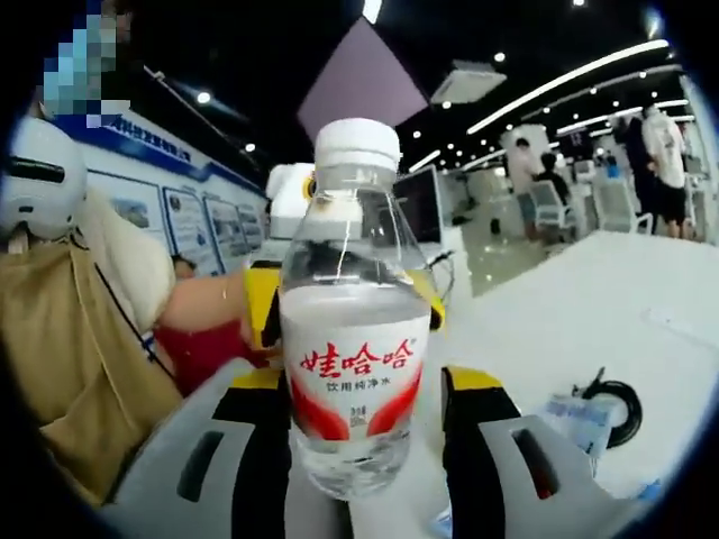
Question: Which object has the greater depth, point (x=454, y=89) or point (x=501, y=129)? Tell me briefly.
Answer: Point (x=501, y=129), I'd say.

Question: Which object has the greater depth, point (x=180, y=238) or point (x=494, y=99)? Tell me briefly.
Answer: Point (x=494, y=99), I'd say.

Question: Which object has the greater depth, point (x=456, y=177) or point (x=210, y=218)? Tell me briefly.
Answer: Point (x=456, y=177), I'd say.

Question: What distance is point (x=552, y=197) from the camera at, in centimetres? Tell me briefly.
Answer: Roughly 200 cm from the viewpoint.

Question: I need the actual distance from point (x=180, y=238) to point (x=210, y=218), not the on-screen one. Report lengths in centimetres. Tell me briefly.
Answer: It's about 71 cm.

